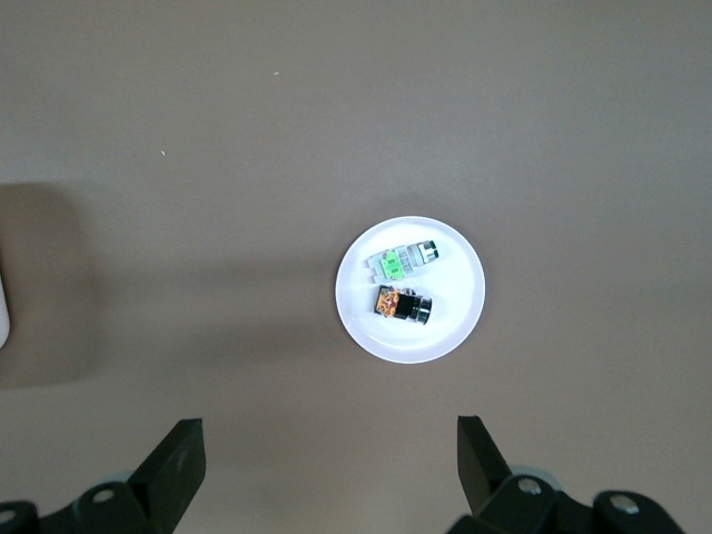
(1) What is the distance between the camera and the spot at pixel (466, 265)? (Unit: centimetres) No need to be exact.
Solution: Depth: 54 centimetres.
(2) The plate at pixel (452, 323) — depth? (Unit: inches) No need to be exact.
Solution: It's about 22 inches away.
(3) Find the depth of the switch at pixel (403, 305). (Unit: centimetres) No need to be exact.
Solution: 52 centimetres or so.
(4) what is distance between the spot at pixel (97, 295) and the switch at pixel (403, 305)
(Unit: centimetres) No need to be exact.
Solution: It comes to 38 centimetres.
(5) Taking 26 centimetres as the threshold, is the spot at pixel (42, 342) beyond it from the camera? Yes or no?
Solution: Yes.
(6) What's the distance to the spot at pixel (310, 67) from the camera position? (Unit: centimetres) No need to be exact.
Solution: That's 51 centimetres.
